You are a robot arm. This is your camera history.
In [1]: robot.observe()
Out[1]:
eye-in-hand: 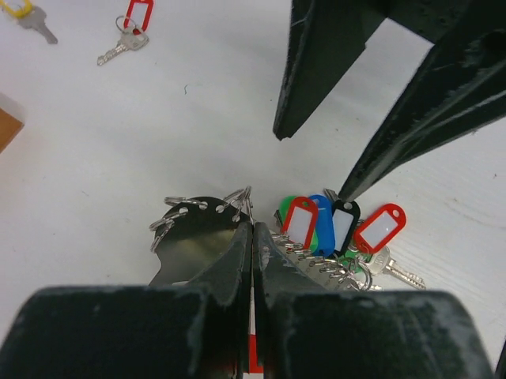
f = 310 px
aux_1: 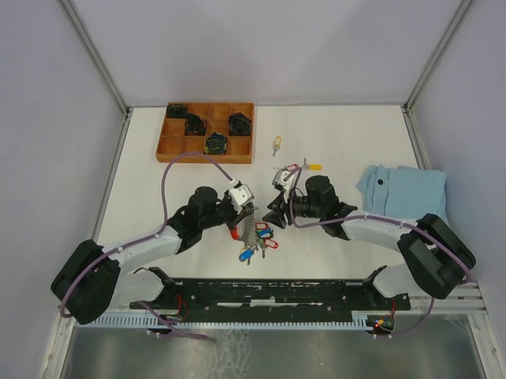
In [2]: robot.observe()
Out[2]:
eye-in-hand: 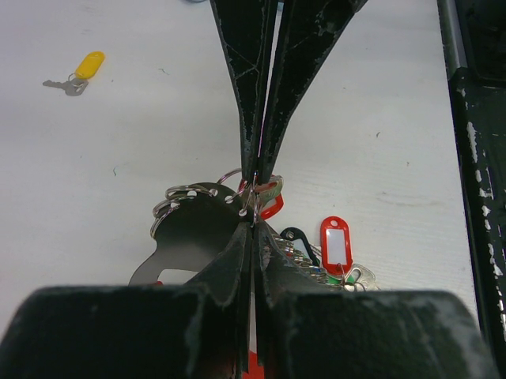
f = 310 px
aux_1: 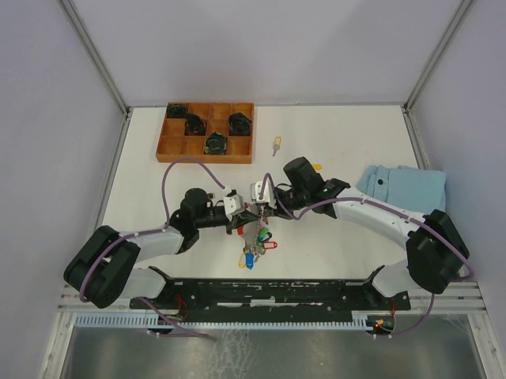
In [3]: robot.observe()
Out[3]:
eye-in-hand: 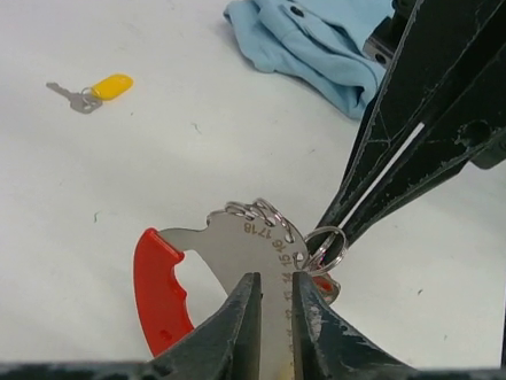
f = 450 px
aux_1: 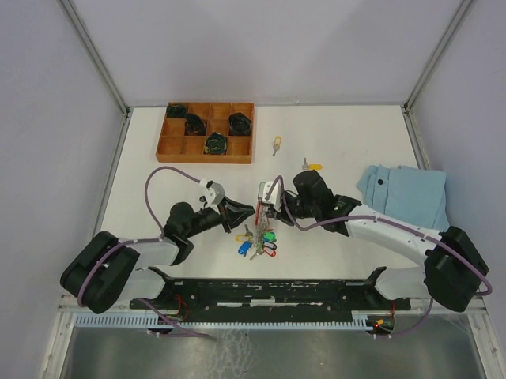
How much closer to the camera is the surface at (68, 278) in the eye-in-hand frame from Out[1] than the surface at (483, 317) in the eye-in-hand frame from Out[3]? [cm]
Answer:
10.0 centimetres
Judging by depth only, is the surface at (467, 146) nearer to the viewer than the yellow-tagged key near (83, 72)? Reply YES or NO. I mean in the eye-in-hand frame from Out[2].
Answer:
YES
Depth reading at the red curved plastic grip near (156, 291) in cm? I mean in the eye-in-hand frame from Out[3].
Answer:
19.4 centimetres
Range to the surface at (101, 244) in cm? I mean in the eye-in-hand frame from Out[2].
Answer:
25.0 centimetres
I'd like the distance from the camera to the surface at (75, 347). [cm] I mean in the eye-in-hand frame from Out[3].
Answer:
25.4 centimetres
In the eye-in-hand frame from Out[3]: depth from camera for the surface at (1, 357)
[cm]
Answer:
24.2 centimetres
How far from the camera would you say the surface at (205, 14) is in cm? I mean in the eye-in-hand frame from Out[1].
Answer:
29.6 centimetres
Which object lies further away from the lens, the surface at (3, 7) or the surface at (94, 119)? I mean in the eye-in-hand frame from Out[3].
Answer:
the surface at (3, 7)
